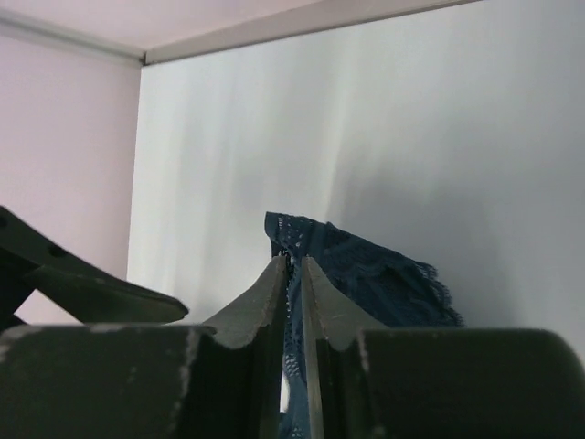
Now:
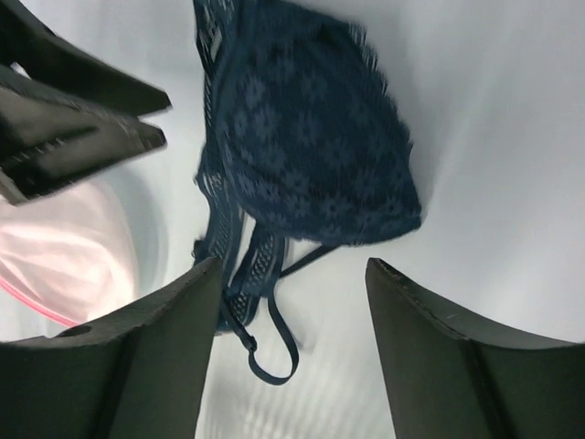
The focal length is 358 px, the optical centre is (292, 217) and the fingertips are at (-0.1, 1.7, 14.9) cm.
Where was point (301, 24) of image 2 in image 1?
[364, 264]
